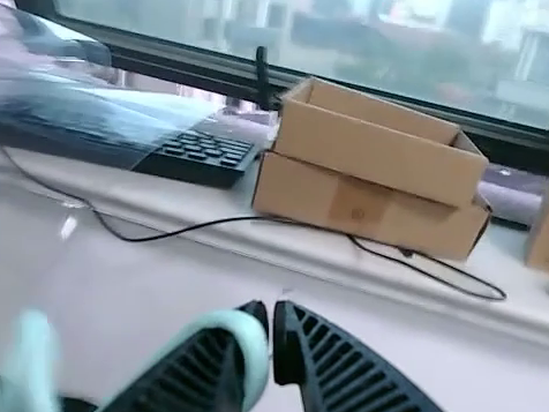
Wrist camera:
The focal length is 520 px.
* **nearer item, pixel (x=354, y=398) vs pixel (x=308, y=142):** pixel (x=354, y=398)
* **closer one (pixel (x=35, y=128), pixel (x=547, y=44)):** pixel (x=35, y=128)
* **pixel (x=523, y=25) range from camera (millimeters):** 697
